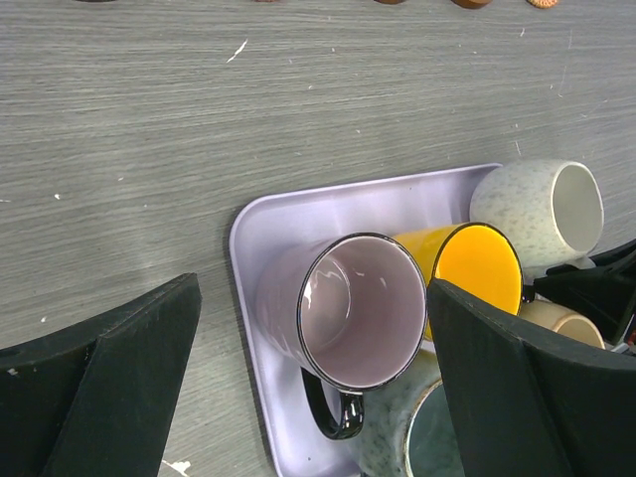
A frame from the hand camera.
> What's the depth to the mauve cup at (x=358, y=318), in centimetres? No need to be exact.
29 cm
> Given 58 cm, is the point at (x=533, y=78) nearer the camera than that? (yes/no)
yes
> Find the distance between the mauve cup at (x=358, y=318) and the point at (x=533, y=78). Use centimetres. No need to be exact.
36 cm
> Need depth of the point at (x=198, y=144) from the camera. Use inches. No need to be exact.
11 in
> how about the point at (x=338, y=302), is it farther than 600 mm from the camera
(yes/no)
no
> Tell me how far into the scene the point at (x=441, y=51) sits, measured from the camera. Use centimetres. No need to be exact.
38 cm
